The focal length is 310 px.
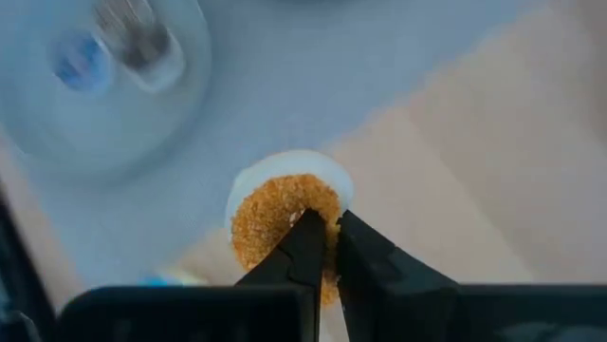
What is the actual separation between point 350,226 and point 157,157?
22.3cm

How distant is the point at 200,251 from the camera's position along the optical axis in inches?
9.65

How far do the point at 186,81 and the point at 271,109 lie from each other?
7.9 cm

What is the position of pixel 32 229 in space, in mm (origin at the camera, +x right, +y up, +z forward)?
(-240, -54, 270)

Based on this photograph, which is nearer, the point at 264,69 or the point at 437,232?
the point at 437,232

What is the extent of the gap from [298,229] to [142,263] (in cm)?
22.2

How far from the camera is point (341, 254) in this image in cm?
9.1

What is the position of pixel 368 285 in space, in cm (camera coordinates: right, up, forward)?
(1.5, -2.7, 7.2)

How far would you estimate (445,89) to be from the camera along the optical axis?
235 millimetres

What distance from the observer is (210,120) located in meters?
0.259

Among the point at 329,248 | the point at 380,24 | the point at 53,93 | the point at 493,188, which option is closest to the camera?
the point at 329,248

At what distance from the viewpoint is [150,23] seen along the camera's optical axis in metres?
0.268

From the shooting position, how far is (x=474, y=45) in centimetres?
23.7

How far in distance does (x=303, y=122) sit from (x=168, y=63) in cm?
12.1

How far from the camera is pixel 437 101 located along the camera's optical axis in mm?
235

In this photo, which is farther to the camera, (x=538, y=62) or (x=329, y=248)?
(x=538, y=62)

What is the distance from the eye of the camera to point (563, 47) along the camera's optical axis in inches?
8.95
